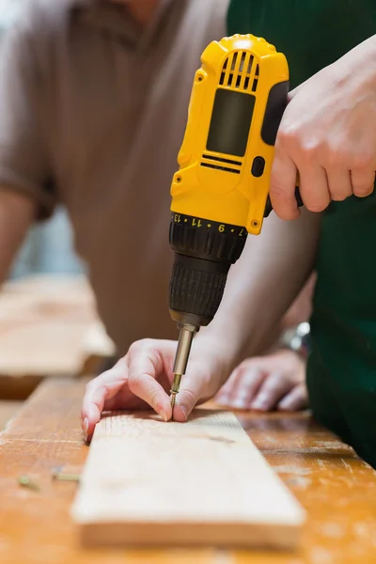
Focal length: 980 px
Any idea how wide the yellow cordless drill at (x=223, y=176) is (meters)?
0.070 m
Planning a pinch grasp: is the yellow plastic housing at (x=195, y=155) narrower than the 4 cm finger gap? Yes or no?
no
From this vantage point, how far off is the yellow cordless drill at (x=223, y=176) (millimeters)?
766 mm
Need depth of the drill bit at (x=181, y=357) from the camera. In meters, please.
0.791 m
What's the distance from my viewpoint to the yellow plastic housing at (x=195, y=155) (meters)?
0.767 m
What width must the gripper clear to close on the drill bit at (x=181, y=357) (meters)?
0.010 m
